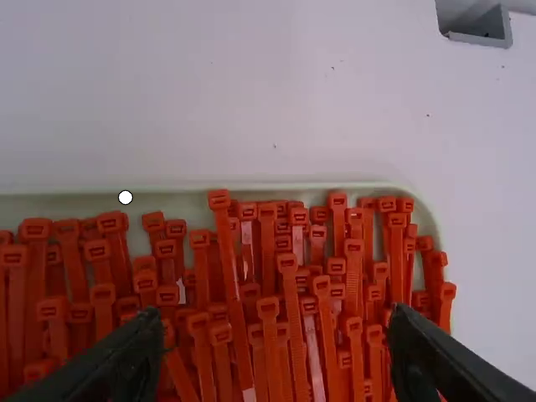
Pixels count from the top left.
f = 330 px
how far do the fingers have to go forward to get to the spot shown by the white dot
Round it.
The spot shown by the white dot: 6 cm.
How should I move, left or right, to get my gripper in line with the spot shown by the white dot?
My answer: left.
